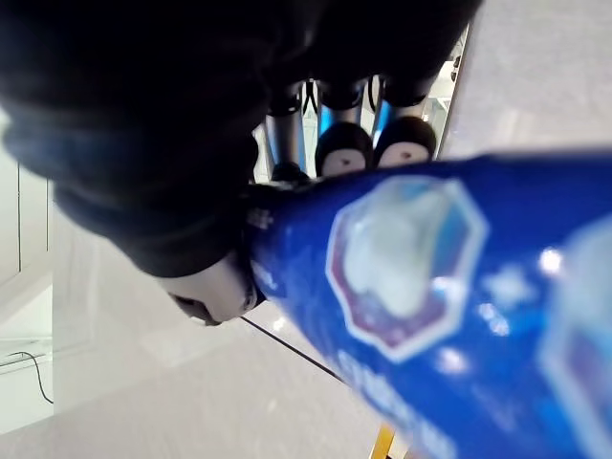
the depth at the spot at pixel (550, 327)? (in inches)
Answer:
1.6 inches
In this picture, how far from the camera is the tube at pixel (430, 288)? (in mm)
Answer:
52 millimetres
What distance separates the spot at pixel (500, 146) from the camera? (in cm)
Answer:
32.7 centimetres
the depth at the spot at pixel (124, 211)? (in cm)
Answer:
6.2 centimetres
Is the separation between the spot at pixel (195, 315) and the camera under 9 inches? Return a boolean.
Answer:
true
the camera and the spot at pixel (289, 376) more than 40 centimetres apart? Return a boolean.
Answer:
true
